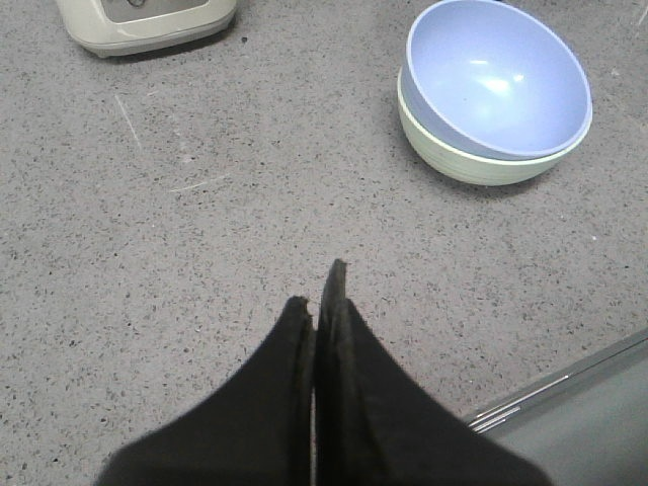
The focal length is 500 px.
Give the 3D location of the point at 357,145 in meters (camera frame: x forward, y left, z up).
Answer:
(0.393, -0.026, 0.061)

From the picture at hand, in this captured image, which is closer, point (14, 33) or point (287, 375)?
point (287, 375)

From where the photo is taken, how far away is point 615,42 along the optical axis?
18.51 inches

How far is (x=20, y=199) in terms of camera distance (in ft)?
1.175

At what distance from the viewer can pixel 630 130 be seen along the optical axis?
40.7cm

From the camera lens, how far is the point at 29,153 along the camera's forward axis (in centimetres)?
38.2

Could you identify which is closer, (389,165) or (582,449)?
(582,449)

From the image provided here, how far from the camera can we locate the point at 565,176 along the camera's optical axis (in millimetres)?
379

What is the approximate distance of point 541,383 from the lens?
0.294 meters

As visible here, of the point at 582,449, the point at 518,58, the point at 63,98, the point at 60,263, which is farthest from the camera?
the point at 63,98

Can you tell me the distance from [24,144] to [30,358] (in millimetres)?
176

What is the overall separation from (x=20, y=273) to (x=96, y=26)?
0.666 feet

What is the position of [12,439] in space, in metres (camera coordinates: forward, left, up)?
(0.272, 0.169, -0.117)

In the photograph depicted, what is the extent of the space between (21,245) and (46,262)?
0.078ft

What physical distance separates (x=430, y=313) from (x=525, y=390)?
6.8 cm

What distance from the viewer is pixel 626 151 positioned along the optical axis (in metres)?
0.395

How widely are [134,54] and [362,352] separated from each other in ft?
1.430

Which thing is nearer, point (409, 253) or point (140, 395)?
point (140, 395)

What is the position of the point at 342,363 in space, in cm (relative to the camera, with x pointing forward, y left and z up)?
(8.6, -0.3, -2.4)

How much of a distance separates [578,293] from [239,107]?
0.943ft

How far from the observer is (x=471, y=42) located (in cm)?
37.4

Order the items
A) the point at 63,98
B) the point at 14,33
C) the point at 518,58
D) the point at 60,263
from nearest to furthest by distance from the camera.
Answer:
the point at 60,263 → the point at 518,58 → the point at 63,98 → the point at 14,33

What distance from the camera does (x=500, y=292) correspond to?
12.80 inches
